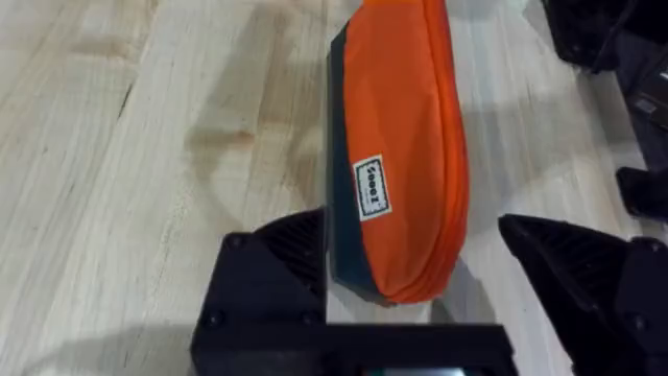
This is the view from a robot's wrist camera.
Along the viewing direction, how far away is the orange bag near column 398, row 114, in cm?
20.9 cm

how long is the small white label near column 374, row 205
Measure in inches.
1.4 in

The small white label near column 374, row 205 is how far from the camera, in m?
0.213 m

